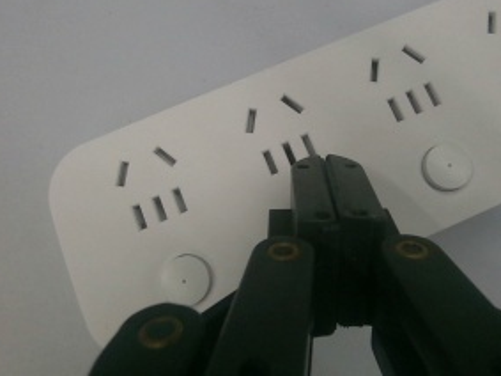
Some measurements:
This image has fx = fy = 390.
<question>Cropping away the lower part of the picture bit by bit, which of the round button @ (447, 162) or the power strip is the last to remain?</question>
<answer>the power strip</answer>
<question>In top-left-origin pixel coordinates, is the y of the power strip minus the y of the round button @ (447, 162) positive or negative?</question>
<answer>negative</answer>
